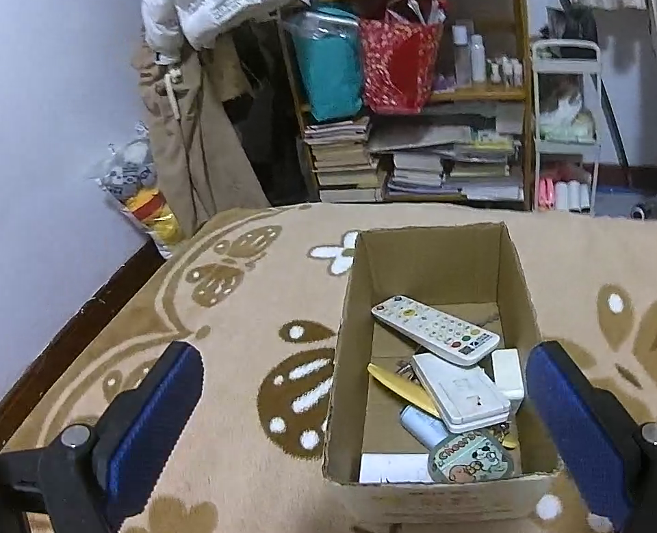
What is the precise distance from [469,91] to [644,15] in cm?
68.5

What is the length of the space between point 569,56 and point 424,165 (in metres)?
0.542

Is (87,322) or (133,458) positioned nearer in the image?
(133,458)

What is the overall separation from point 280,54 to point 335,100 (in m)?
0.270

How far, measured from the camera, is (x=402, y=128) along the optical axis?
1.223 meters

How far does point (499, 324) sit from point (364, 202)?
0.968 m

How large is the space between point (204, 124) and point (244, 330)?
0.893 metres

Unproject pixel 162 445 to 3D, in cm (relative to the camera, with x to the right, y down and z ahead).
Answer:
(-3.9, 4.2, 8.6)

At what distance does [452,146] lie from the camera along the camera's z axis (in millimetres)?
1170

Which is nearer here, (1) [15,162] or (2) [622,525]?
(2) [622,525]

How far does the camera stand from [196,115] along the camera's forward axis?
1153 millimetres

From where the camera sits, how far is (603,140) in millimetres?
1202

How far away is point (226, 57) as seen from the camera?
1.122 meters

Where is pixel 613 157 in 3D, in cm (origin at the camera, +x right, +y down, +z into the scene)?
(101.0, -37.2, 121.9)

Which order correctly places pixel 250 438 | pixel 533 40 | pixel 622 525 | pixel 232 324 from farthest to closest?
1. pixel 533 40
2. pixel 232 324
3. pixel 250 438
4. pixel 622 525

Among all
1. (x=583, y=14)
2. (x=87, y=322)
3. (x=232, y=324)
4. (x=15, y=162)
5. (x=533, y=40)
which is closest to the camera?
(x=232, y=324)

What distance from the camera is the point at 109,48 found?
3.762 ft

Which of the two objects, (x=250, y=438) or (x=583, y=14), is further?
(x=583, y=14)

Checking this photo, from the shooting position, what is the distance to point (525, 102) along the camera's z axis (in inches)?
39.67

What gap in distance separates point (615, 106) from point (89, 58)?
176.4 centimetres

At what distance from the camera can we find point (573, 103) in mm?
969

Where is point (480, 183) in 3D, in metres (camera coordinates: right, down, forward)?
(0.462, -0.251, 1.218)

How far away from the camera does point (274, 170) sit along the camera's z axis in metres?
1.418
